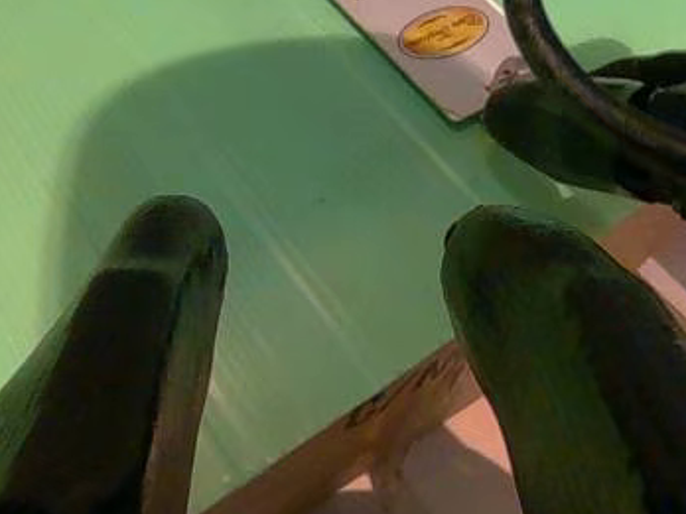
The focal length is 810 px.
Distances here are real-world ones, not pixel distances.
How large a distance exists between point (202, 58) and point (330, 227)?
7.3cm

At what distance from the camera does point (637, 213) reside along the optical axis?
239 mm

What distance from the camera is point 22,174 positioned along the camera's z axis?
224 mm

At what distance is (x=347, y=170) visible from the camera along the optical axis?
0.777 ft

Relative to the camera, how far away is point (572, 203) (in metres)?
0.24

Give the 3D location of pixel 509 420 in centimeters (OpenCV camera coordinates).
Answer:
(1.8, 1.7, 8.8)

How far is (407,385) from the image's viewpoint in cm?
21.4

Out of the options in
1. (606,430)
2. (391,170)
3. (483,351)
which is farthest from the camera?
(391,170)

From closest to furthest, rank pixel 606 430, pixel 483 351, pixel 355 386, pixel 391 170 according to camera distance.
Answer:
pixel 606 430
pixel 483 351
pixel 355 386
pixel 391 170

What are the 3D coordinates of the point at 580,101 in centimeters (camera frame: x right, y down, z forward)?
(3.6, -2.4, 12.3)

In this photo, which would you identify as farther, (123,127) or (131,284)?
(123,127)

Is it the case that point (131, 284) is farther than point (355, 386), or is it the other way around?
point (355, 386)

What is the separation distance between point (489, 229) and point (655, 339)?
0.03 meters

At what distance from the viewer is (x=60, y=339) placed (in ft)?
0.23

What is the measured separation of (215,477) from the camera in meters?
0.19

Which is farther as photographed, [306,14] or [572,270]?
[306,14]

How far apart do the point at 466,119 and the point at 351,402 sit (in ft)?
0.32

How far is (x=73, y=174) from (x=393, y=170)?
0.09 m

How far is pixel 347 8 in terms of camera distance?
10.37 inches

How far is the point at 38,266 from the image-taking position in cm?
21.2

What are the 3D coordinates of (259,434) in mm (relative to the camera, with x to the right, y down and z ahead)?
(-21, 43, 199)

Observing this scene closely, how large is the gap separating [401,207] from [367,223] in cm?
1.1

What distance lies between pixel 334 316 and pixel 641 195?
8.2 centimetres
